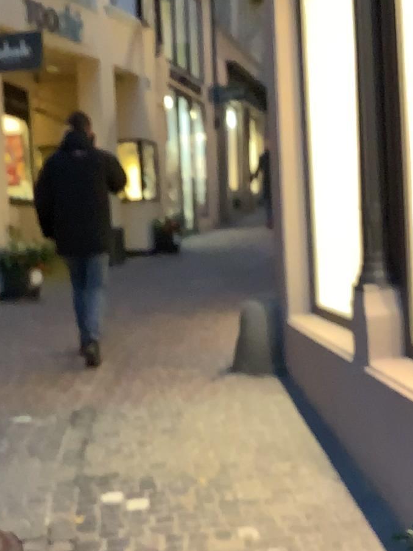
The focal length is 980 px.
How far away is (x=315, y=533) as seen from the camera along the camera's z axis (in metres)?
3.44

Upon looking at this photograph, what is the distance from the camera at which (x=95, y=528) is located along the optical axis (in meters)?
3.61

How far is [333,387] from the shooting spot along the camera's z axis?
4.50 m

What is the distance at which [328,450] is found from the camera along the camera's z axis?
4.34m

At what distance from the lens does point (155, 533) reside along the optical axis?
353 cm

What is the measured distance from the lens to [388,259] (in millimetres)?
3844

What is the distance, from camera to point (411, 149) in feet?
12.5

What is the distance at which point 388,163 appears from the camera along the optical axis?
12.5 feet
